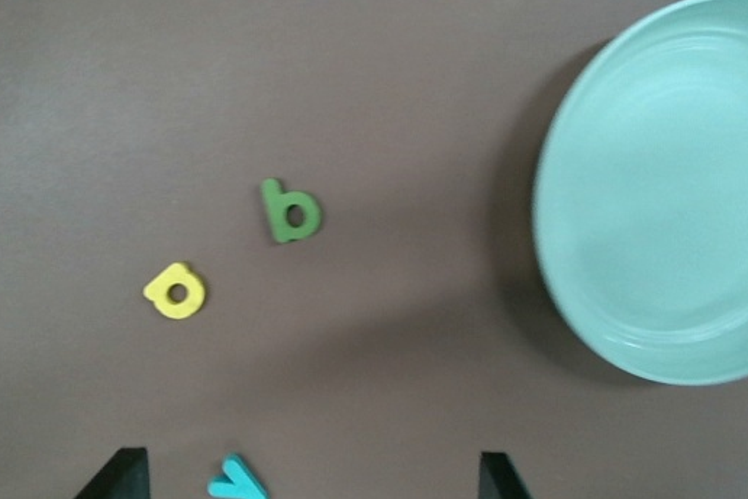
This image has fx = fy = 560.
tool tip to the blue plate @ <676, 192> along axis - 14.7 centimeters
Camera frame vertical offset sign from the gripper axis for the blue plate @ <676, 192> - up
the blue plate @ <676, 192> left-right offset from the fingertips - 18.6 centimeters right
